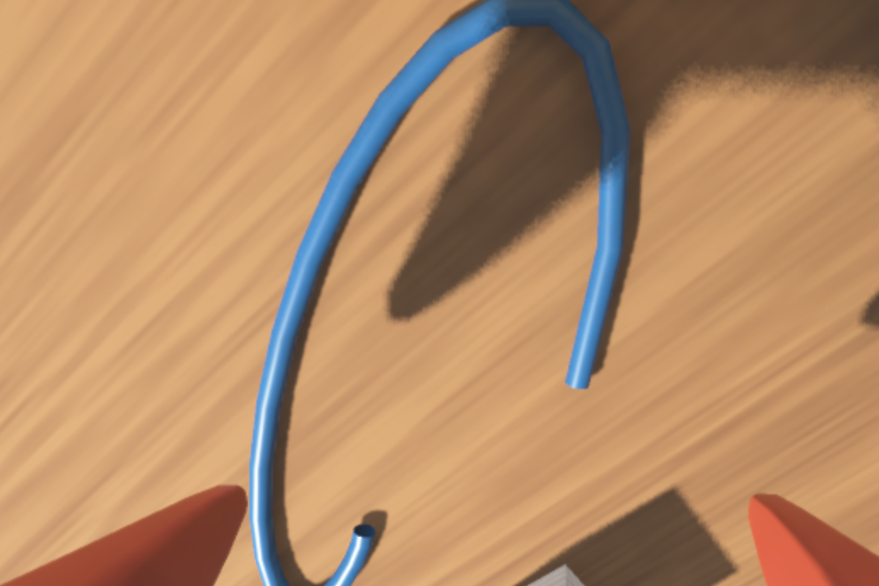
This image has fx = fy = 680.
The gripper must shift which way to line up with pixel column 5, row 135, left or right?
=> left
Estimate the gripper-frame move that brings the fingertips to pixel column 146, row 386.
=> 9.2 centimetres to the left, then 0.9 centimetres up, then 3.7 centimetres forward
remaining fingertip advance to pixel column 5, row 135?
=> approximately 3.6 centimetres
